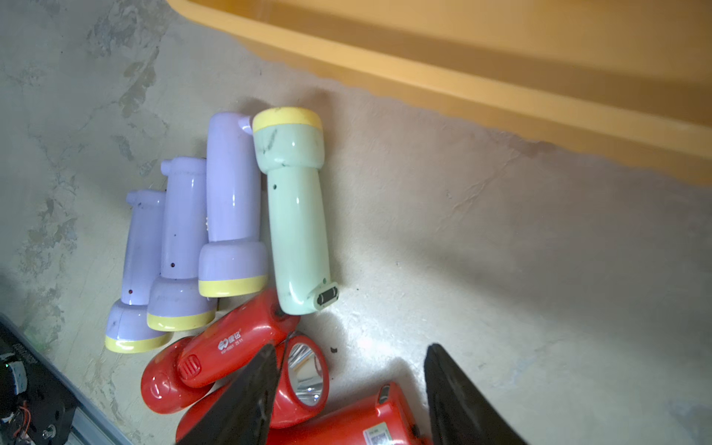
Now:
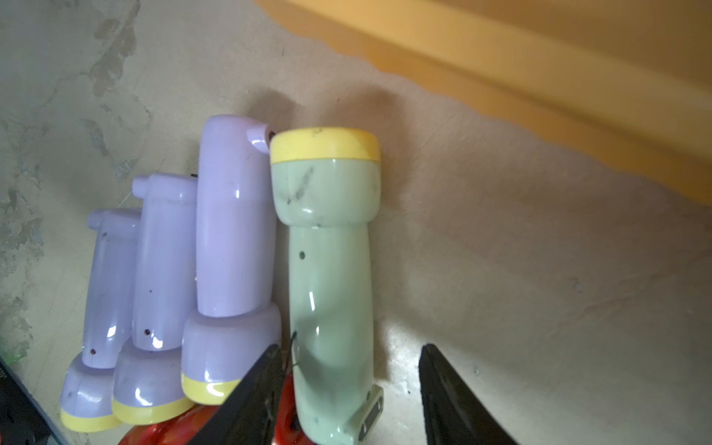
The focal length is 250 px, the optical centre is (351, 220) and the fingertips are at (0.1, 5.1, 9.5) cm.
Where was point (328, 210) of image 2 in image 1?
[288, 155]
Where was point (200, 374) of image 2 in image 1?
[213, 276]
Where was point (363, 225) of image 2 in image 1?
[314, 170]
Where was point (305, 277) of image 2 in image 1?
[278, 200]
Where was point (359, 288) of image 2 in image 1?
[313, 207]
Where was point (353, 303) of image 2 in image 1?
[310, 216]
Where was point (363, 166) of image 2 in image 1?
[308, 129]
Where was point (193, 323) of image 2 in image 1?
[207, 246]
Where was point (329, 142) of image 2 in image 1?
[285, 114]
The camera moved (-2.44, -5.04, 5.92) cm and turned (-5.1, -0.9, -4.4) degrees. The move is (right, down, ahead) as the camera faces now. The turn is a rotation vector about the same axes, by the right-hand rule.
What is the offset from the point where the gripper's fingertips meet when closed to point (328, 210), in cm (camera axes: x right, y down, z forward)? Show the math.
Same point in image 1: (288, 155)
Lens distortion: small, but non-square pixels can throw off triangulation
Depth ≈ 9.5 cm
Right of the camera = (x - centre x) · depth / focal length = (328 - 351) · 9.5 / 250 = -0.9 cm
Down from the camera = (y - centre y) · depth / focal length = (210 - 220) · 9.5 / 250 = -0.4 cm
From the fingertips = (right, down, depth) - fingertips = (-0.9, -0.4, 9.5) - (0.1, 5.1, 9.5) = (-1.0, -5.5, 0.0) cm
Is that point where the fingertips would close? no
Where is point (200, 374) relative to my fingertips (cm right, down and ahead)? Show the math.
Same point in image 1: (213, 276)
Lens distortion: small
Without the rotation = (213, 276) rotated by (5.1, 0.9, 4.4) degrees = (217, 242)
Parallax in y = 242 - 374 = -132 px
Pixels from centre = 242 - 220 = 22 px
Depth = (focal length · move down - pixels from centre · move ahead) / parallax = (250 · (-5.04) - 22 · 5.92) / (-132) = (-1260 - 130.24) / (-132) = -1390.24 / (-132) = 10.5 cm
Right of the camera ≈ -6.3 cm
Down from the camera ≈ 6.0 cm
From the fingertips = (right, down, depth) - fingertips = (-6.3, 6.0, 10.5) - (0.1, 5.1, 9.5) = (-6.4, 0.9, 1.0) cm
Is that point where the fingertips would close? no
